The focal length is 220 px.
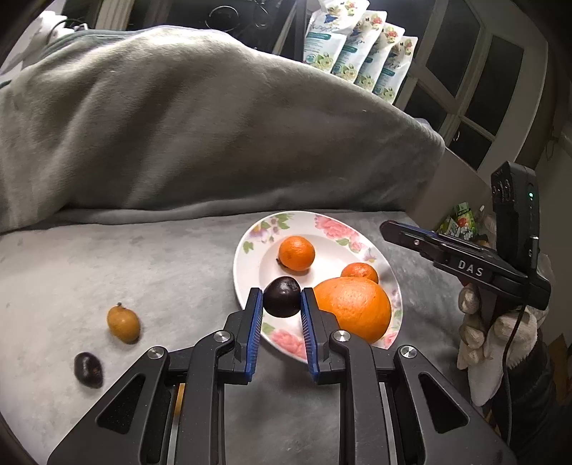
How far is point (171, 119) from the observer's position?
0.17 metres

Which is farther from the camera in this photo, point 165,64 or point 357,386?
point 165,64

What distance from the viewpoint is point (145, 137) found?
17.1cm

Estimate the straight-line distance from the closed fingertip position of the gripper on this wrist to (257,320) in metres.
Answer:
0.04

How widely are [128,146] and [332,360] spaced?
0.24 metres

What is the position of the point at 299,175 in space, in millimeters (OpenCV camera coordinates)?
(24, -83, 284)

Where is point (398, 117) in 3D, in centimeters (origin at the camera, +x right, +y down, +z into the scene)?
(17.3, -17.9, 25.8)

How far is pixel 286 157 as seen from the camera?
249mm

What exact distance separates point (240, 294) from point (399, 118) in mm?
319

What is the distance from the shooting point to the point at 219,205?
0.865 feet

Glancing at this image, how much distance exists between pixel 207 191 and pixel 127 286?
140 millimetres

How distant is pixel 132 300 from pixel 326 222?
228 mm

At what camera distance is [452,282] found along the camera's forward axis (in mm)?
307

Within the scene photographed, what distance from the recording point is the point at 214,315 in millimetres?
172

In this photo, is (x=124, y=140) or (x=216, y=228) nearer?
(x=124, y=140)

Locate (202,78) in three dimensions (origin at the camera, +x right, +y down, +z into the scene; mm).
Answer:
(-72, -145, 152)

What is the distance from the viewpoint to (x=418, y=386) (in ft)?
0.16

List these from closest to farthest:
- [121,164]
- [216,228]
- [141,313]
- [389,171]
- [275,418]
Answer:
[275,418], [141,313], [121,164], [216,228], [389,171]

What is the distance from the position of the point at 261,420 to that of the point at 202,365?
0.11 metres

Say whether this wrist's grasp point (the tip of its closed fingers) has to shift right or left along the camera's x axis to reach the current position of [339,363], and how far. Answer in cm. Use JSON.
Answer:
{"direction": "right", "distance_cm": 2.1}

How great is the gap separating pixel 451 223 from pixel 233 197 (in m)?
0.73

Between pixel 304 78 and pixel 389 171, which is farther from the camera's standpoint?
pixel 389 171

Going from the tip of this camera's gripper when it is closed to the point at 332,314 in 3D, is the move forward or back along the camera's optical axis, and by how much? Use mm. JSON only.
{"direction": "back", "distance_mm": 33}

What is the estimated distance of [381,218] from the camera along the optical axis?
1.236 feet

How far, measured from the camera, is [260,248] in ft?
0.70

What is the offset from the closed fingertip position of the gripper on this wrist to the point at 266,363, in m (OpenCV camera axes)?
(-0.012, 0.066, 0.024)

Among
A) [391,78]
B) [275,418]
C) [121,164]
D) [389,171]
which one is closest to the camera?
[275,418]
